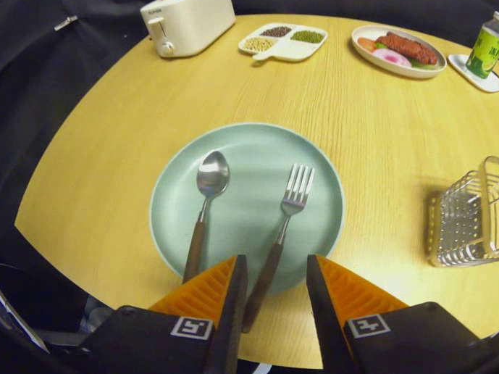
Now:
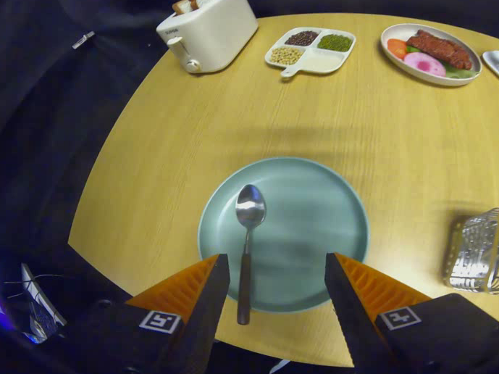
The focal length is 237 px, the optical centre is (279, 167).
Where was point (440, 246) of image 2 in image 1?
[418, 221]
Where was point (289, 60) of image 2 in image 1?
[261, 48]
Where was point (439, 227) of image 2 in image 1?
[414, 201]
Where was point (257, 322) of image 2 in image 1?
hidden
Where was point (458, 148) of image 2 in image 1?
[425, 130]
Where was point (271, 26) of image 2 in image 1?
[248, 22]
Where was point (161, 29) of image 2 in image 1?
[144, 9]
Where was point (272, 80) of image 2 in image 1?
[243, 64]
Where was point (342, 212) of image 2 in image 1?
[314, 180]
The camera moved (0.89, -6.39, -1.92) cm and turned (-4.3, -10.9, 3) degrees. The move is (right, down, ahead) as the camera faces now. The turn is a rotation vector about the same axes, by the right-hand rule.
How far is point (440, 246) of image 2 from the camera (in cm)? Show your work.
Same point in image 1: (418, 221)
Lens distortion: too large to triangulate
Estimated depth ≈ 21.2 cm
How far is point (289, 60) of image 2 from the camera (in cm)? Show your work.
Same point in image 1: (261, 48)
Lens distortion: too large to triangulate
Estimated depth ≈ 41.2 cm
